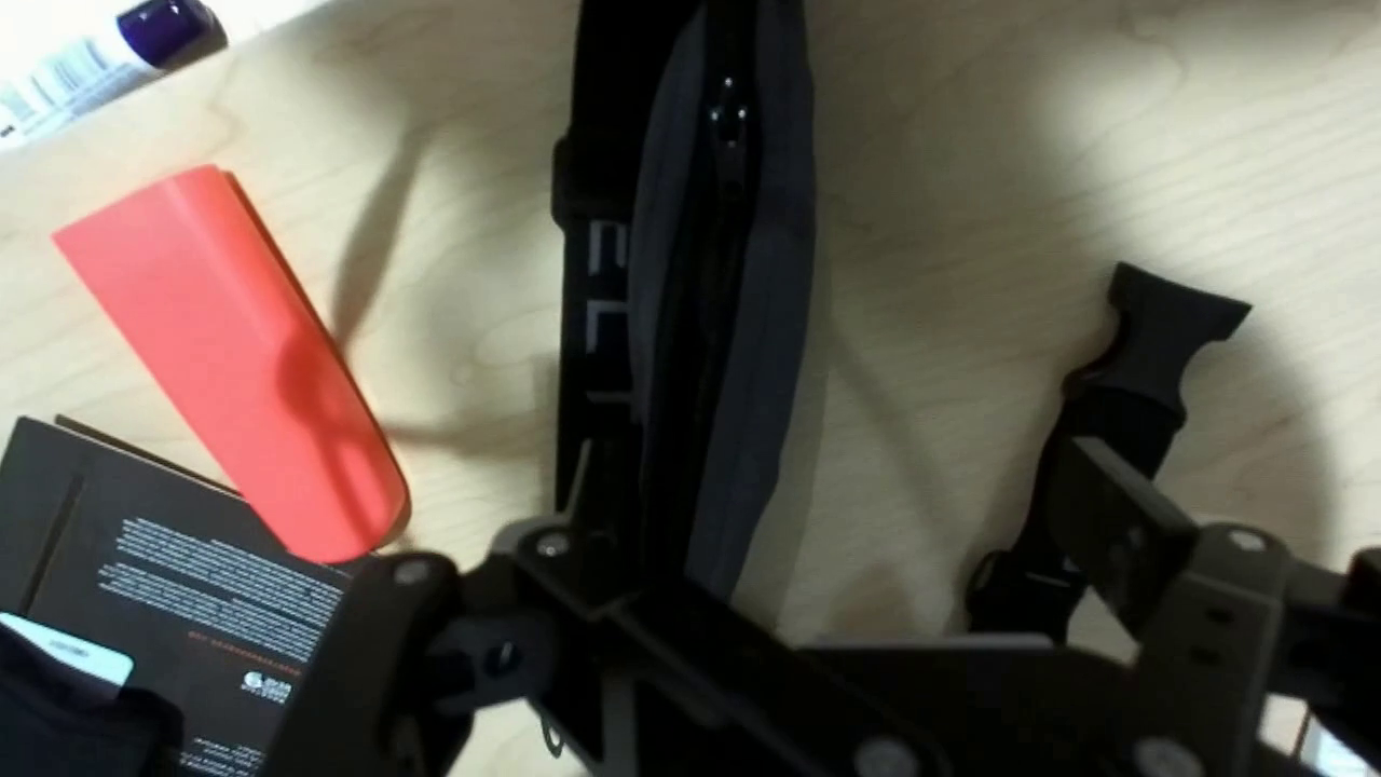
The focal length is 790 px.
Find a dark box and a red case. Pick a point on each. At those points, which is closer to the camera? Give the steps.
Dark box: at (195, 583), depth ≈ 23.4 cm
Red case: at (238, 366), depth ≈ 20.5 cm
Depths: 20.5 < 23.4
Closer: red case
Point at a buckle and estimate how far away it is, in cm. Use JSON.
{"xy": [1154, 336], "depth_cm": 20.9}
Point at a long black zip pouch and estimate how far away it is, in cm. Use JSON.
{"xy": [722, 325], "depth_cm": 18.9}
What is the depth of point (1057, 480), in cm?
15.9
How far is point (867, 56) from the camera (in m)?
0.198
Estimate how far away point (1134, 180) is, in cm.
20.8
